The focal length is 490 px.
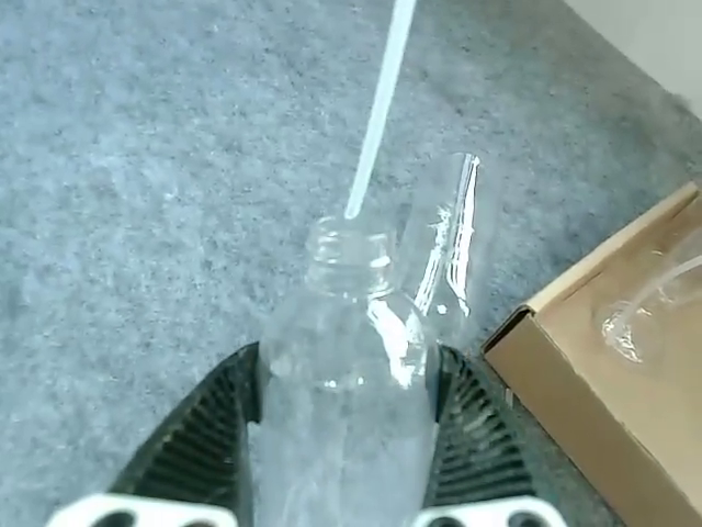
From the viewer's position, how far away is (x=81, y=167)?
0.223 meters

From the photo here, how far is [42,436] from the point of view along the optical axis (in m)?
0.161

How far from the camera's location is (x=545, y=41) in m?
0.396

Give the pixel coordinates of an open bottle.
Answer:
(341, 428)

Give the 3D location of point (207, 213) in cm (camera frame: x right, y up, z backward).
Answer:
(-7.1, 2.3, -22.5)

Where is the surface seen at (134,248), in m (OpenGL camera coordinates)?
(-0.095, 0.006, -0.207)

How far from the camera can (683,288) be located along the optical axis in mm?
267

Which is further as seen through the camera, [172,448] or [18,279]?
[18,279]

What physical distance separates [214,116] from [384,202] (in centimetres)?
10.0

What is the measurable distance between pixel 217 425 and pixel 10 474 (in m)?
0.106

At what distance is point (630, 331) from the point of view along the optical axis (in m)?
0.243

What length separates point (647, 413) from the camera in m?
0.220

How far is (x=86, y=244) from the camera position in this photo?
20.3 cm

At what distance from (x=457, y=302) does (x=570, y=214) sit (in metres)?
0.104

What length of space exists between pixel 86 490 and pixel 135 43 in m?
0.234

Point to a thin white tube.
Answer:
(377, 110)

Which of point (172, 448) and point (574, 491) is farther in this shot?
point (574, 491)

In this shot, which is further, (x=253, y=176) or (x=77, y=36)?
(x=77, y=36)

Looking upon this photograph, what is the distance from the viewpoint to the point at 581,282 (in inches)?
8.99
